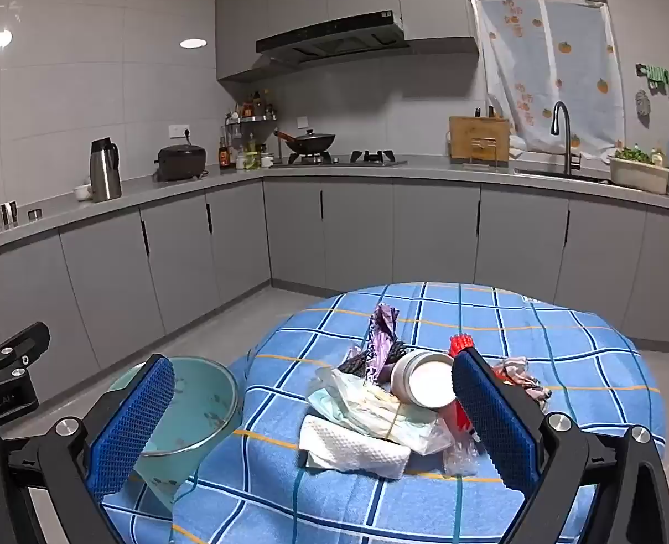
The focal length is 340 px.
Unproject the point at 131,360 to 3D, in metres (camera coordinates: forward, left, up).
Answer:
(1.346, 0.927, -0.422)

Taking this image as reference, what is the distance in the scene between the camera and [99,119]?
1.432m

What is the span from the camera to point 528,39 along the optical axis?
1.472 metres

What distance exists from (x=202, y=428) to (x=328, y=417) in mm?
364

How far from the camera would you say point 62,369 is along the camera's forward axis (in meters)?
1.021

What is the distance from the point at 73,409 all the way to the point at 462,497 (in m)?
1.475

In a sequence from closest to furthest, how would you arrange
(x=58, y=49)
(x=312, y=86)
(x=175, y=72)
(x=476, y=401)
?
(x=476, y=401), (x=58, y=49), (x=175, y=72), (x=312, y=86)

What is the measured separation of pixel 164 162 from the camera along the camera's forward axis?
1661mm

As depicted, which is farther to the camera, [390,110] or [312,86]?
[312,86]

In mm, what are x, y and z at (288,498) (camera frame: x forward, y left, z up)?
(279, 40, -222)

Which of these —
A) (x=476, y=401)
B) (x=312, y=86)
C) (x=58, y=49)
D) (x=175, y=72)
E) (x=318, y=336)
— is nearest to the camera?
(x=476, y=401)

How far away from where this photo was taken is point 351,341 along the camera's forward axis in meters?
0.530

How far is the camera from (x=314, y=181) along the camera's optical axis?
70.54 inches

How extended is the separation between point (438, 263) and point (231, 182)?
115.4 cm

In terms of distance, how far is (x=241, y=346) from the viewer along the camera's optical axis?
1.591 m

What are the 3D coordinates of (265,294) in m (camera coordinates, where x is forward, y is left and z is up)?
(2.119, 0.433, -0.140)

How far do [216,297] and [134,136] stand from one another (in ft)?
3.592

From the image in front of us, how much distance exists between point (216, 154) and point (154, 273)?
4.006ft

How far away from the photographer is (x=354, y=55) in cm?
195.2

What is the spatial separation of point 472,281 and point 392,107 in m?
1.199

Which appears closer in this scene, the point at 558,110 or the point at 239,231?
the point at 558,110

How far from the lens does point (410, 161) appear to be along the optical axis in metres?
1.877
